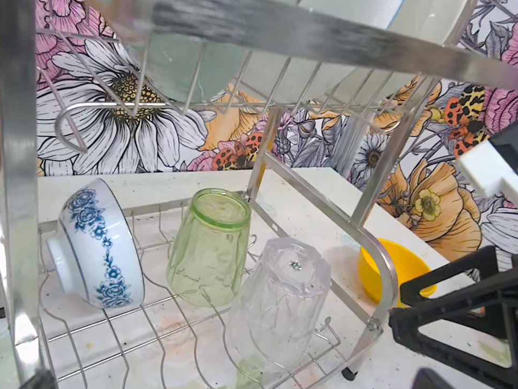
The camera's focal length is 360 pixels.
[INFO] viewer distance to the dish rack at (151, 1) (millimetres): 75
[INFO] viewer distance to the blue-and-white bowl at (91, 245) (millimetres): 287
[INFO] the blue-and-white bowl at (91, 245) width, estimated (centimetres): 6.8
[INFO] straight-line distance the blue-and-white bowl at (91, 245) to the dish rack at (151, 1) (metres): 0.247
